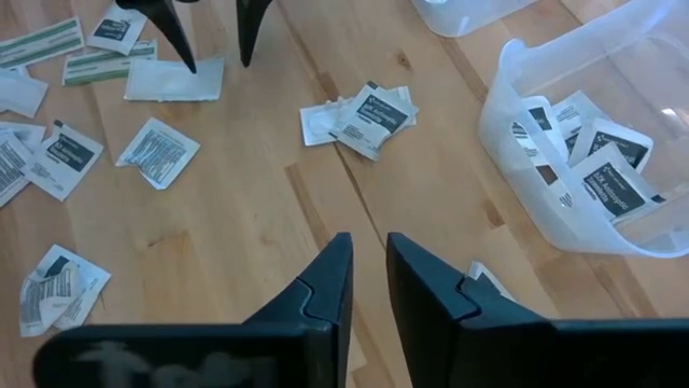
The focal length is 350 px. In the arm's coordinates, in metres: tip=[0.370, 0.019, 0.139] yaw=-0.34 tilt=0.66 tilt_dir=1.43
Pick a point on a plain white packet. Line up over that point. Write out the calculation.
Plain white packet: at (171, 79)
Spot straight below the gripper: (388, 276)
Gap right in the image ≈ -0.184 m
Gap up in the image ≈ 0.168 m
Image right, in the arm's axes = (cos(yaw), sin(yaw)) = (cos(-0.34), sin(-0.34)) = (0.943, -0.333)
Image up, in the arm's axes = (-sin(yaw), cos(yaw)) = (0.333, 0.943)
Move = gap right × image right + gap up × image up = -0.184 × (0.943, -0.333) + 0.168 × (0.333, 0.943) = (-0.118, 0.220) m
New position = tip + move = (0.370, 0.019) + (-0.118, 0.220) = (0.252, 0.239) m
Length of the move = √((-0.118)² + 0.220²) = 0.250 m
Lined up before the move (within 0.02 m)? 0.250 ≥ 0.02, so no
